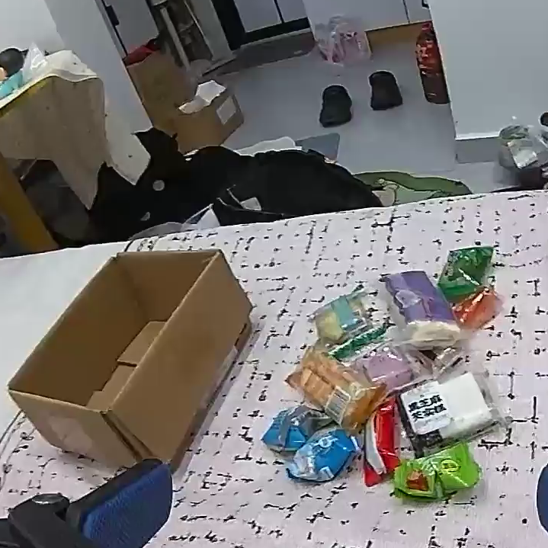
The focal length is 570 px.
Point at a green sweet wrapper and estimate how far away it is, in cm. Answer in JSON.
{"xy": [444, 472], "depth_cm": 37.3}
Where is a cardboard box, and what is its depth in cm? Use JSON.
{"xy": [161, 81], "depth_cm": 198.3}
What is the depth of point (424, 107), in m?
1.873
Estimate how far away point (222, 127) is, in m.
2.107
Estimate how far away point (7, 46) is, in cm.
147.9
